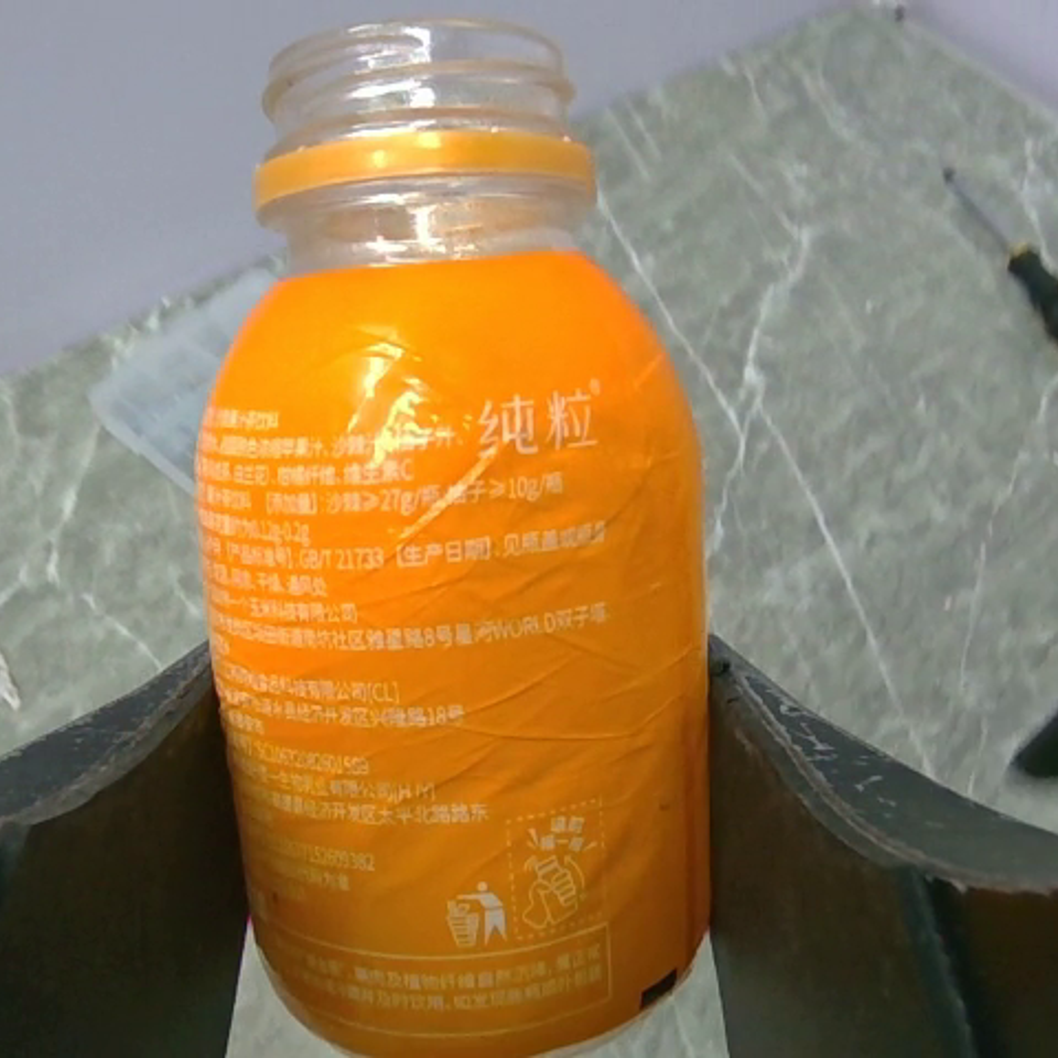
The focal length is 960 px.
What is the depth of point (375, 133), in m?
0.098
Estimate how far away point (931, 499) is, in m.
0.550
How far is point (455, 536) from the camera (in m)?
0.093
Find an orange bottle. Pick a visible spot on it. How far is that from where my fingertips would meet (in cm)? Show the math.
Where the fingertips would meet: pixel (491, 647), depth ≈ 14.9 cm
Orange bottle: pixel (452, 461), depth ≈ 9.2 cm
Ahead = object depth − fingertip depth = 9.2 − 14.9 = -5.7 cm
Right of the fingertips ≈ -0.1 cm
Down from the fingertips ≈ -2.5 cm
Straight-line distance = √(ahead² + right² + down²) = √((-5.7)² + (-0.1)² + (-2.5)²) = 6.2 cm
